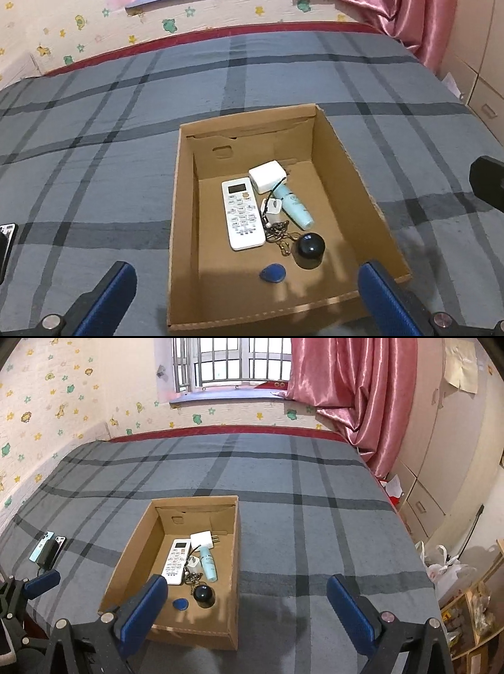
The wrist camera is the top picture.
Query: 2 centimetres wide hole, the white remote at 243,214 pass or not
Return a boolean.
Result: false
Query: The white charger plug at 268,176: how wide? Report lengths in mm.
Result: approx. 55 millimetres
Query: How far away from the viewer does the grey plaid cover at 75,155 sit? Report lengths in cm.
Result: approx. 56.3 centimetres
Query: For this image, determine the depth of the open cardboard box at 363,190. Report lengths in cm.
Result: approx. 27.8 centimetres
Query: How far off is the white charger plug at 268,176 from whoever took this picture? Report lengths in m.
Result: approx. 0.417 metres
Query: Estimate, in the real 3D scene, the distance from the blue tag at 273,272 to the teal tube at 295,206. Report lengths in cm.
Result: approx. 9.8 centimetres
